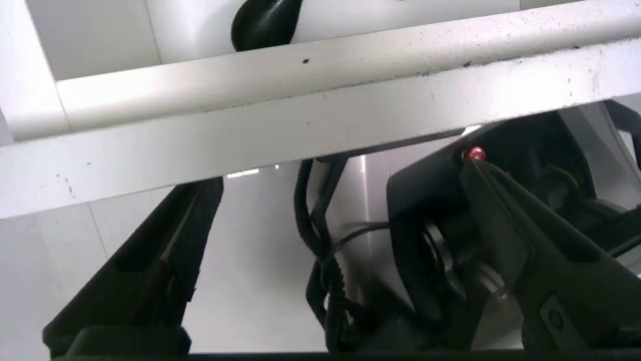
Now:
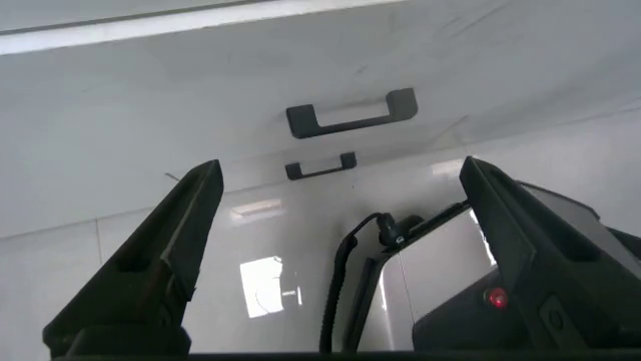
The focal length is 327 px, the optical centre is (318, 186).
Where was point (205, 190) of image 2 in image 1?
on the gripper
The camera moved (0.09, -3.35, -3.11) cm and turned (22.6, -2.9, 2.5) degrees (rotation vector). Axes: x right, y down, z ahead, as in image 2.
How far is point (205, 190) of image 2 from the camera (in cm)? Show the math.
In image 1: it moves with the camera, so can't triangulate
Depth by eye ≈ 11.1 cm
